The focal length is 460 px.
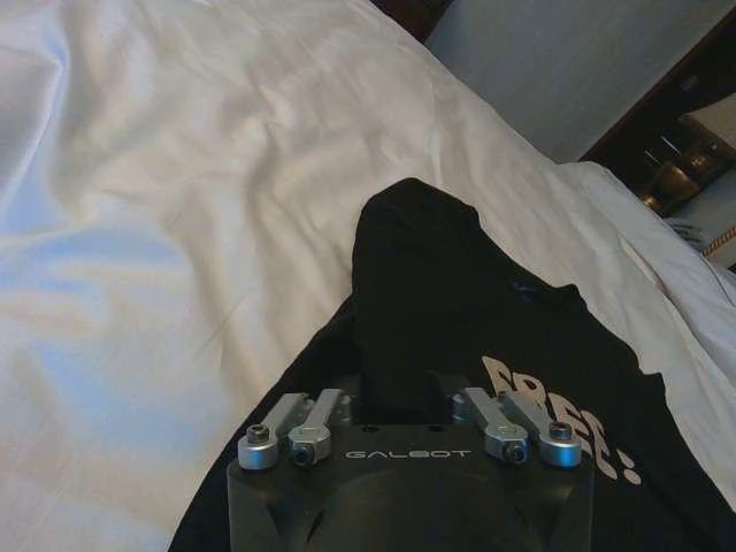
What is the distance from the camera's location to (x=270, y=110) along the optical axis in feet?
1.350

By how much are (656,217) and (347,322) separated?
131.1cm

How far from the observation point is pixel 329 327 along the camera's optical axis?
23.2 cm

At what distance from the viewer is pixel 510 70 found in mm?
3204

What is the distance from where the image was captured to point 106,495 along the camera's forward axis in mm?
152

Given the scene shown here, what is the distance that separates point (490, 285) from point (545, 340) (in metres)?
0.076

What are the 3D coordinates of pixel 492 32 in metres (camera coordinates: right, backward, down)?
(0.836, -3.068, -1.697)

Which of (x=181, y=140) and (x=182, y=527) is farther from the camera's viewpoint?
(x=181, y=140)

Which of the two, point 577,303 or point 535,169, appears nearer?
point 577,303

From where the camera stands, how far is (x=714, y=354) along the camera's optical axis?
86.9cm

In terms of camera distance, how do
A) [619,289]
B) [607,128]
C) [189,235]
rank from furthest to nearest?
1. [607,128]
2. [619,289]
3. [189,235]

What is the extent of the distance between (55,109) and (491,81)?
11.326 ft

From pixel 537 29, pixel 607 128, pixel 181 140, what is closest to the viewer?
pixel 181 140

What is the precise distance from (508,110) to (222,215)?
3527mm

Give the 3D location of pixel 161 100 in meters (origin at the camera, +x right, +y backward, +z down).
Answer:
(-0.151, -0.328, -0.132)

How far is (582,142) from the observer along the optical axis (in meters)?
3.472

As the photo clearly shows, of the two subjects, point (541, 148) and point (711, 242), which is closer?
point (711, 242)

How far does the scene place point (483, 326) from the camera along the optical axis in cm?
38.8

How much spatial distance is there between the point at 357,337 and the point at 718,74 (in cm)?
375.9

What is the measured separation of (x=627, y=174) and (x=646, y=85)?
2.038ft

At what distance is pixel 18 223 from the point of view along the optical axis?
21.4cm

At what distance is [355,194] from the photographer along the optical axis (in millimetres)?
407

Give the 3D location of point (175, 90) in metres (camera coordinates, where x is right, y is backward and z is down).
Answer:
(-0.149, -0.345, -0.147)
